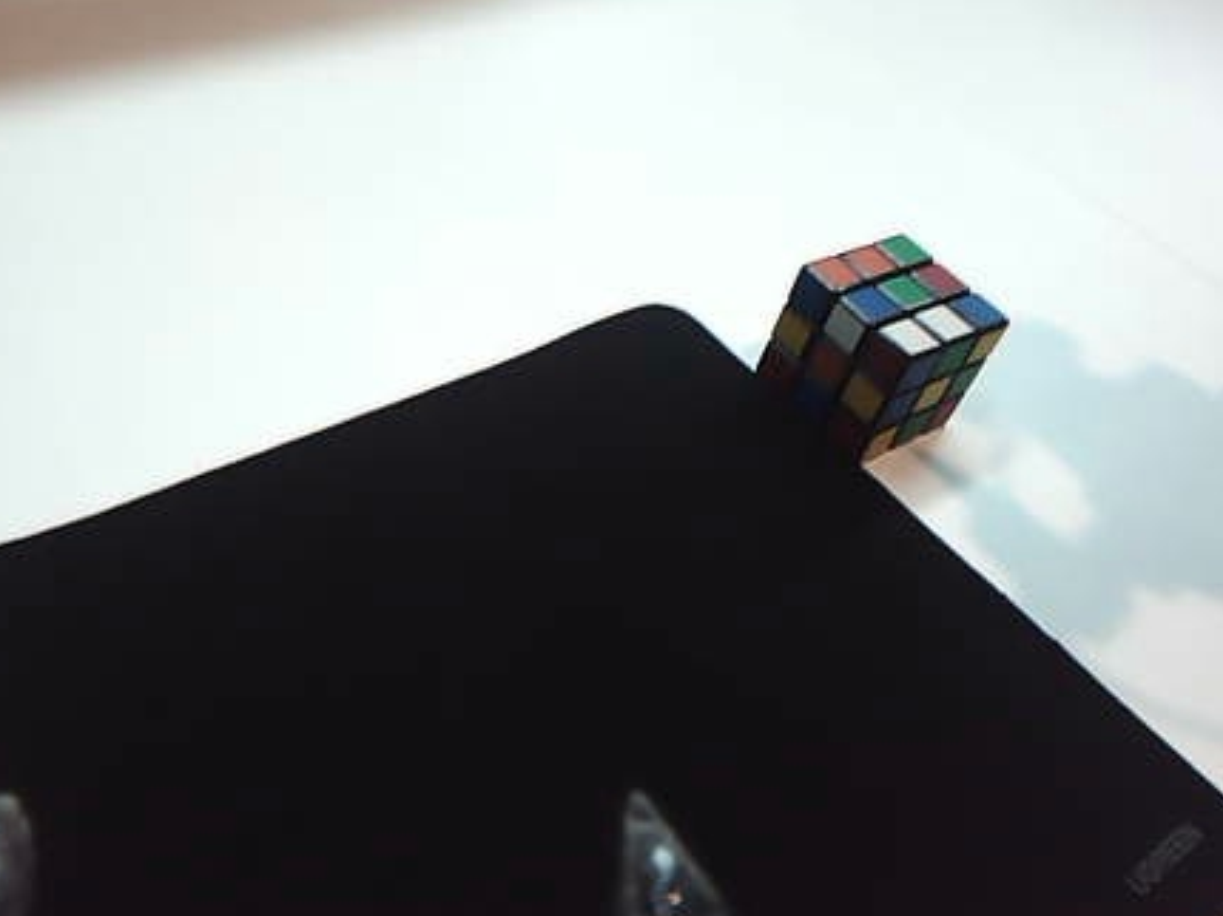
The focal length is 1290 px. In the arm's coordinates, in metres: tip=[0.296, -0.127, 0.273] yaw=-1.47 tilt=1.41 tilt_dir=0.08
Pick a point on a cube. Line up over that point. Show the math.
Cube: at (883, 342)
Spot straight below the gripper: below the image
Error right in the image: about 0.187 m
Error up in the image: about 0.316 m
Image right, in the arm's axes = (cos(yaw), sin(yaw)) = (cos(-1.47), sin(-1.47)) = (0.101, -0.995)
Image up, in the arm's axes = (-sin(yaw), cos(yaw)) = (0.995, 0.101)
Move = error right * image right + error up * image up = 0.187 * (0.101, -0.995) + 0.316 * (0.995, 0.101) = (0.333, -0.154) m
Goal = tip + move = (0.296, -0.127) + (0.333, -0.154) = (0.629, -0.281) m
Distance to move = sqrt(0.333^2 + (-0.154)^2) = 0.367 m
Lined up before moving (within 0.02 m)? 0.367 >= 0.02, so no
